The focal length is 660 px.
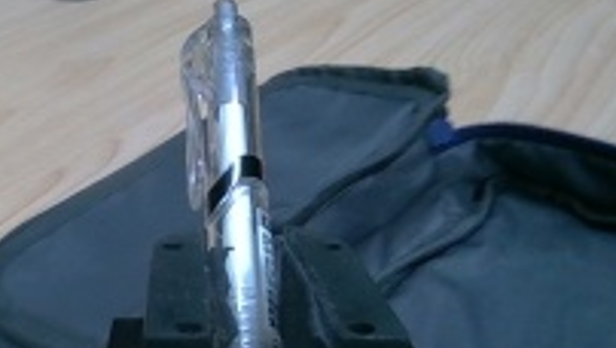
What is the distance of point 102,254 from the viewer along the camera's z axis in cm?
23.4

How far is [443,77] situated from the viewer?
0.30 m

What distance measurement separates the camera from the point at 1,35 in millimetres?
382

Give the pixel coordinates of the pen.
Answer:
(227, 141)

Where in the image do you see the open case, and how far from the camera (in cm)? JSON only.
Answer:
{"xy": [526, 261], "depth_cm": 27.3}

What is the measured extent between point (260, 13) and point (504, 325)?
0.26m

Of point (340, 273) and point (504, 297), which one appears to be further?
point (504, 297)

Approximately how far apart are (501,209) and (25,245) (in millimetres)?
194

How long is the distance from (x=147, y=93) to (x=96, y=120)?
0.116 ft

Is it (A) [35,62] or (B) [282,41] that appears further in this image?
(B) [282,41]

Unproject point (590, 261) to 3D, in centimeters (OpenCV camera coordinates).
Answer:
(10.5, 3.4, 27.4)

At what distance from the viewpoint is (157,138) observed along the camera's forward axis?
321mm

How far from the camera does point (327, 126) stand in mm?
288

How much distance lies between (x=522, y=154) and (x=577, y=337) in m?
0.08

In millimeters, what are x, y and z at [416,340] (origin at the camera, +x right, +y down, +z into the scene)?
(37, 58, 236)

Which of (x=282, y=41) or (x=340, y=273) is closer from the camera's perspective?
(x=340, y=273)

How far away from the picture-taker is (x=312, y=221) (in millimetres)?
239

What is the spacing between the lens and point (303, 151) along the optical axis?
10.80 inches

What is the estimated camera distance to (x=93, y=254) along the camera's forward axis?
0.769 feet
